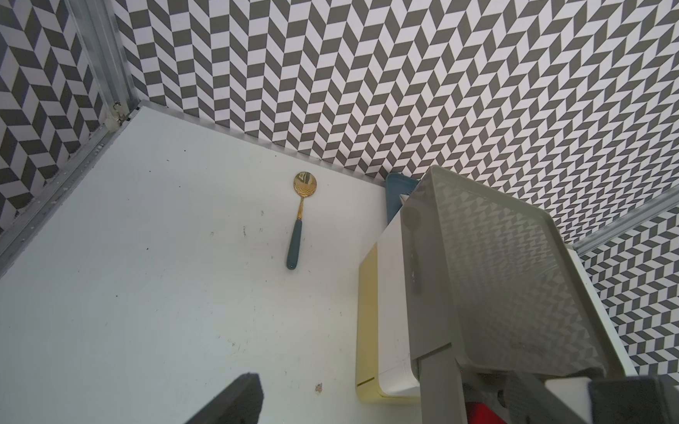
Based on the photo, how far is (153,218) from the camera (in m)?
0.392

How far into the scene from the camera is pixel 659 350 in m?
0.539

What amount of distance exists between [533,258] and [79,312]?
50.2cm

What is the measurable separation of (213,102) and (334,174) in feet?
0.803

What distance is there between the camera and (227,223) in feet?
1.381

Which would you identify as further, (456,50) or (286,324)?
(456,50)

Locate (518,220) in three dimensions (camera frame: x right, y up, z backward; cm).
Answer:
(22.6, -1.0, -30.1)

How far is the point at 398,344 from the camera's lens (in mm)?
265

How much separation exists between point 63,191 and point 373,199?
46.1 cm

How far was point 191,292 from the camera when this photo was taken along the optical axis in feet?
1.145

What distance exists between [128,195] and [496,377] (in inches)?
19.15

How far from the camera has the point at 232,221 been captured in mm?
424

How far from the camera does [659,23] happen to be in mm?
360

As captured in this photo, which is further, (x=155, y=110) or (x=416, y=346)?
(x=155, y=110)

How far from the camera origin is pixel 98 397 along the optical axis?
10.72 inches

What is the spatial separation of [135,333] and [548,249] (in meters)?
0.491

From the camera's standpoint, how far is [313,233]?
0.458m

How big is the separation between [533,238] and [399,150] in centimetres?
32.0

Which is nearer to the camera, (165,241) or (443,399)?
(443,399)

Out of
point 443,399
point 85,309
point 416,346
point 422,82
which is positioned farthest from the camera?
point 422,82

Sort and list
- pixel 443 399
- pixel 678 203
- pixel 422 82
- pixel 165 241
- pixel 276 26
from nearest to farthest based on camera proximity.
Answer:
pixel 443 399
pixel 165 241
pixel 276 26
pixel 422 82
pixel 678 203

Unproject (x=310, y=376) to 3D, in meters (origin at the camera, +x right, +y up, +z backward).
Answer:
(-0.037, -0.200, -0.329)

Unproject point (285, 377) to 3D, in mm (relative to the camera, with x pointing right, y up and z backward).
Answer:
(-66, -195, -321)
